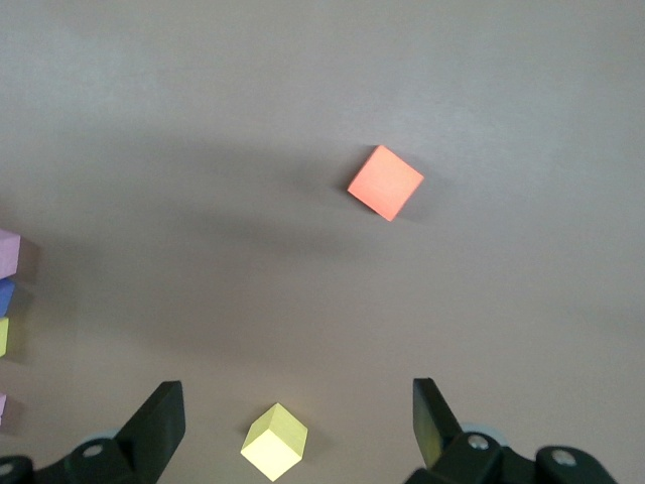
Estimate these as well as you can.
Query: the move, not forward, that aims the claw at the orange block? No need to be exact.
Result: Right 8 cm, up 10 cm
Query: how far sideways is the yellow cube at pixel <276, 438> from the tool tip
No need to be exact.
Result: Left 5 cm
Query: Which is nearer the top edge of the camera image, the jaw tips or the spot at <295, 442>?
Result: The jaw tips
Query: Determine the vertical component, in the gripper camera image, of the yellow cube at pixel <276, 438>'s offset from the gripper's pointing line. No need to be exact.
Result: Down 24 cm
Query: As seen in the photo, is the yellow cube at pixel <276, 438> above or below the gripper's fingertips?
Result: Below
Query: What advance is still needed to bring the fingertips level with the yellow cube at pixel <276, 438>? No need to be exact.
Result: About 33 cm
